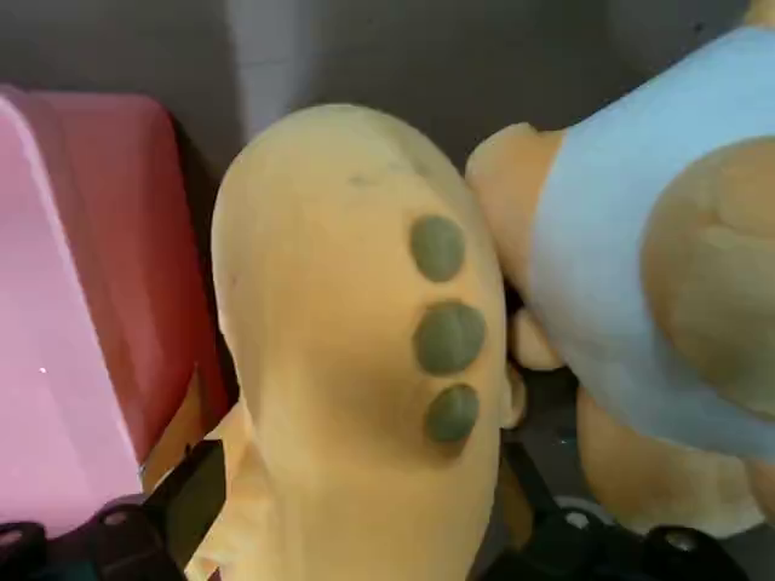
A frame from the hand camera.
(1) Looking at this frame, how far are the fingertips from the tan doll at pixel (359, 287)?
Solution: about 57mm
